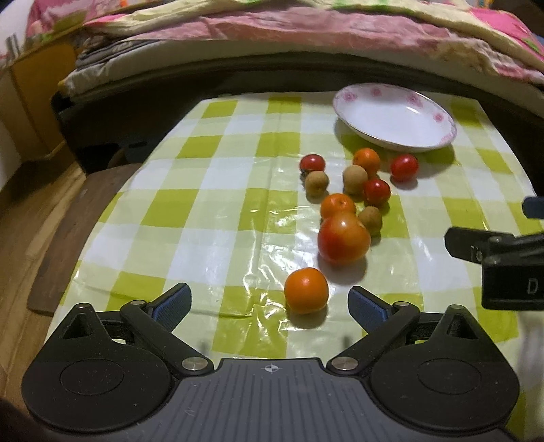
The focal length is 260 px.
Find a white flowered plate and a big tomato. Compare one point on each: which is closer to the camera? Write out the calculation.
White flowered plate: at (394, 117), depth ≈ 33.7 cm
Big tomato: at (343, 237), depth ≈ 19.0 cm
Depths: 19.0 < 33.7
Closer to the camera: big tomato
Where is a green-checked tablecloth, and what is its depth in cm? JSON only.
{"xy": [211, 218], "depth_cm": 25.8}
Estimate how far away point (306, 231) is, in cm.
24.0
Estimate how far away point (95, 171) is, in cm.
74.8
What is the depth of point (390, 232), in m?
0.231
